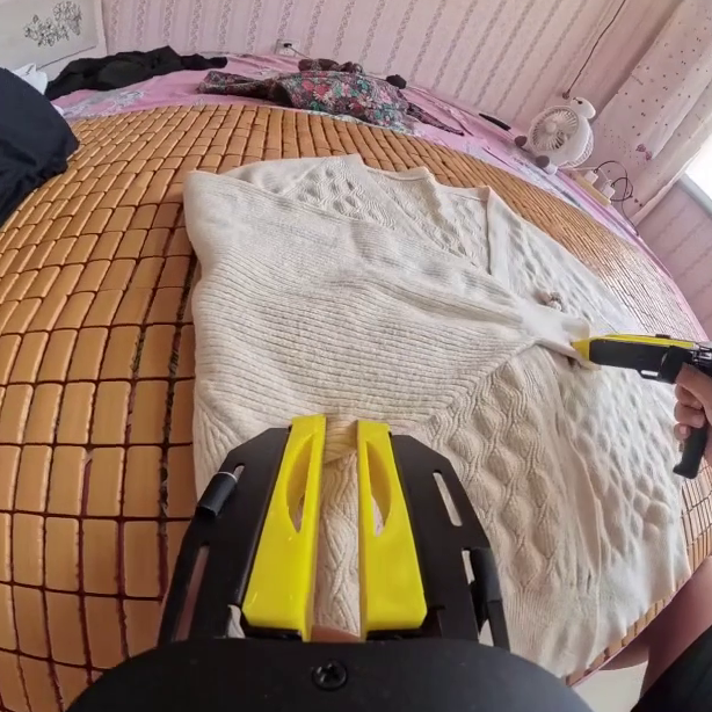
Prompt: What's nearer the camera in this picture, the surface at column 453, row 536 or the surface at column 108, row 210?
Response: the surface at column 453, row 536

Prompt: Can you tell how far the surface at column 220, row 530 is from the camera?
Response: 68 millimeters

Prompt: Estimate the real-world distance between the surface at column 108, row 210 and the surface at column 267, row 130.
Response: 302 millimeters

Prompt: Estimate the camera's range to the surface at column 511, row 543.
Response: 157 millimeters

